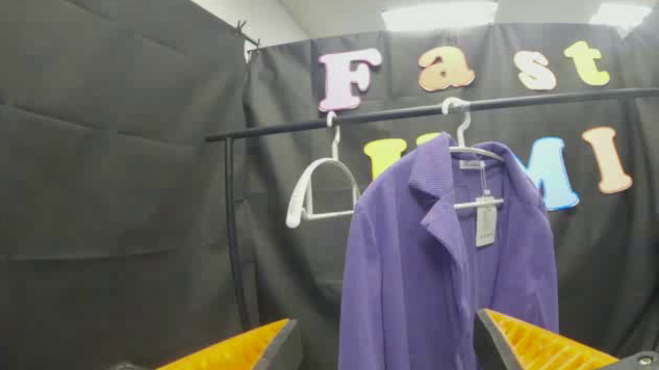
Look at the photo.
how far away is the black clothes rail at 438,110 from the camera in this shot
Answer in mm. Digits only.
532

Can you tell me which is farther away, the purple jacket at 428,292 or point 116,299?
point 116,299

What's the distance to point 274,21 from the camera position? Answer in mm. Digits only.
2316

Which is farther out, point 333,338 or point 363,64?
point 363,64

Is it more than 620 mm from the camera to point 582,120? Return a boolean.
true

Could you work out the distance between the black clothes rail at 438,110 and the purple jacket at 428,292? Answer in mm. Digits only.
342

